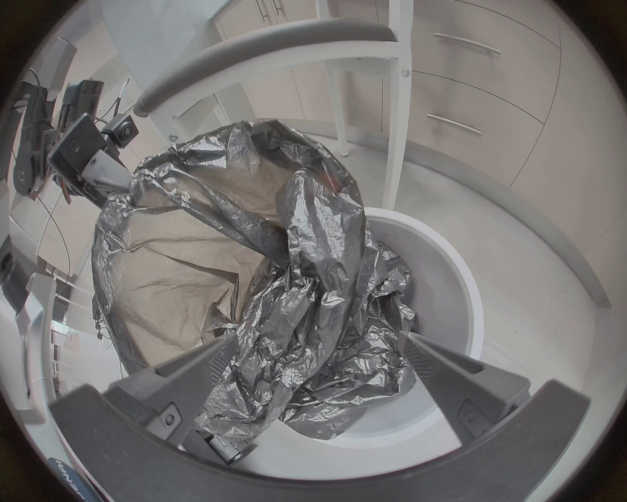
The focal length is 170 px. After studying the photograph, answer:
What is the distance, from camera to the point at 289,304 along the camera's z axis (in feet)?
0.311

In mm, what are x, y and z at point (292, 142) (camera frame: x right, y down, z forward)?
(-16, -83, 115)

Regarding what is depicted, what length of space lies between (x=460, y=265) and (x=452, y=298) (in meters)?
0.038

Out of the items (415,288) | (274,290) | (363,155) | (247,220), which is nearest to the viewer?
(247,220)

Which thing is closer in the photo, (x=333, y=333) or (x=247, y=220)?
(x=333, y=333)

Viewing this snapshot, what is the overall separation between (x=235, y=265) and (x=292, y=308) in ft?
0.335

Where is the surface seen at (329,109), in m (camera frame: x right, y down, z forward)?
(0.064, -0.547, 0.535)

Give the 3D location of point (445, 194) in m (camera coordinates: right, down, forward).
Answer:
(0.434, -0.186, 0.451)

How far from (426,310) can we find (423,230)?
116 millimetres

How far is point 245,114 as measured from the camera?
2.527ft

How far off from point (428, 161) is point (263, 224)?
666 mm

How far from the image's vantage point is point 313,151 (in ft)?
0.369

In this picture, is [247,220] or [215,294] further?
[215,294]

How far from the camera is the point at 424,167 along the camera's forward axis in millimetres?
524

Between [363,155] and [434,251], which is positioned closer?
[434,251]

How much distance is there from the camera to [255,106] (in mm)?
745

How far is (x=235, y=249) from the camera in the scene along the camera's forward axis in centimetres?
16.5

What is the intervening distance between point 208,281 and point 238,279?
3.1 cm

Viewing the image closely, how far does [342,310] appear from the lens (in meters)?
0.094

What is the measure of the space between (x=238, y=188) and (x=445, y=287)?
22.5cm

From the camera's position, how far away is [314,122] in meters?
0.694

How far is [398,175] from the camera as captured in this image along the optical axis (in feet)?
1.147

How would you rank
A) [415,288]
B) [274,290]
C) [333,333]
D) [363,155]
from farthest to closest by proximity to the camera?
[363,155] > [415,288] > [274,290] > [333,333]
